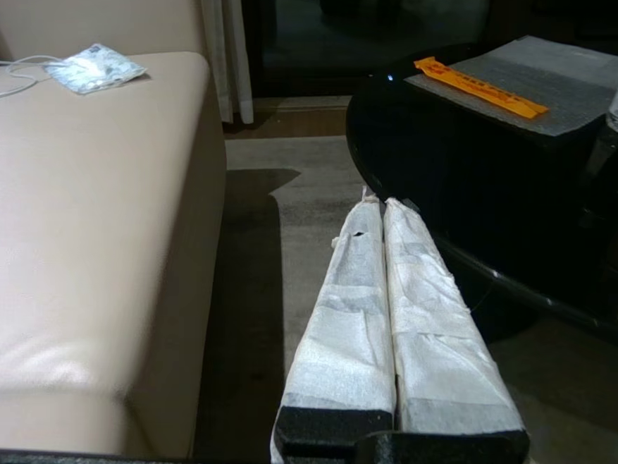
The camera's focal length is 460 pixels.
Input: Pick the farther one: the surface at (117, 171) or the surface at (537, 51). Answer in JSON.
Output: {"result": "surface at (537, 51)"}
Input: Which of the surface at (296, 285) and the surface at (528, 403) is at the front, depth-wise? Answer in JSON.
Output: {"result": "surface at (528, 403)"}
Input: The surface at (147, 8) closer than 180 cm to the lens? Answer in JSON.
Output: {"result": true}
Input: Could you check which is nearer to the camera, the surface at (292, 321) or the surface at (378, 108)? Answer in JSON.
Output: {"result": "surface at (378, 108)"}
